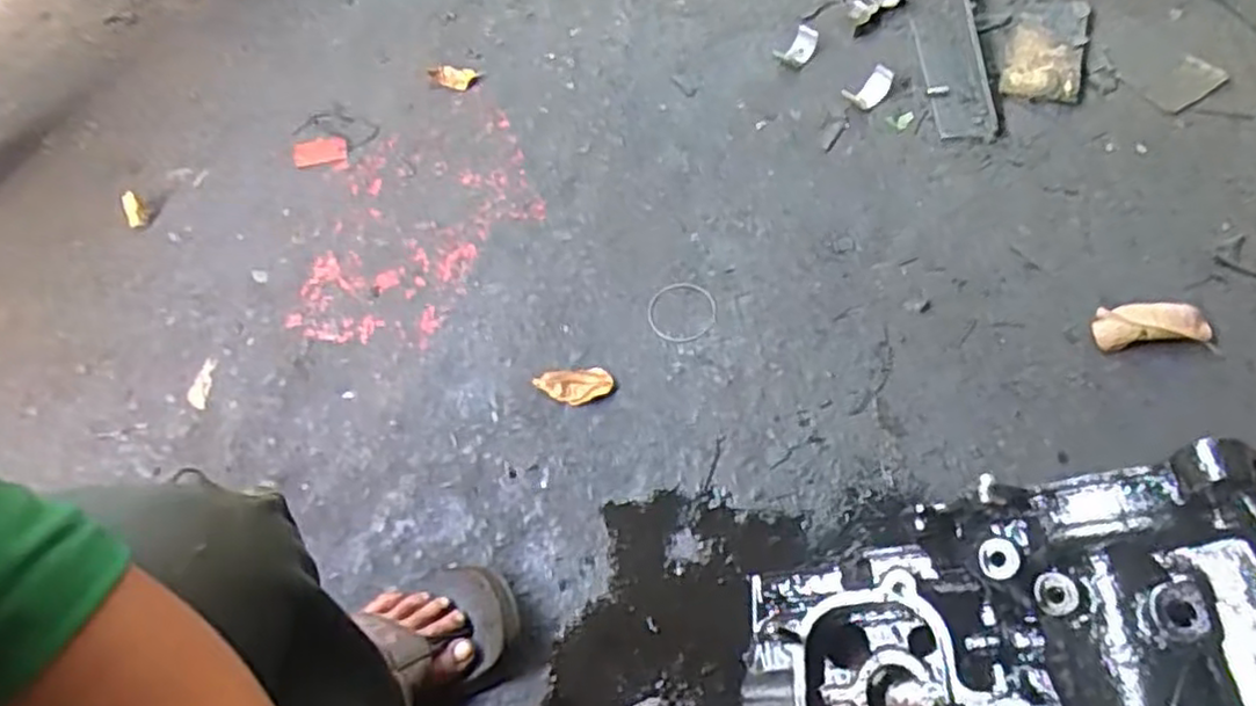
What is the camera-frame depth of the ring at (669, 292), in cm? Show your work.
Edges: (645, 309), (718, 309)
Actual span across the line of sight ≈ 8.4 cm
Apparent span = 718 − 645 = 73 px
Focal length ≈ 790 px
Distance = focal length × actual span / apparent span = 790 × 8.4 / 73 = 90.9 cm
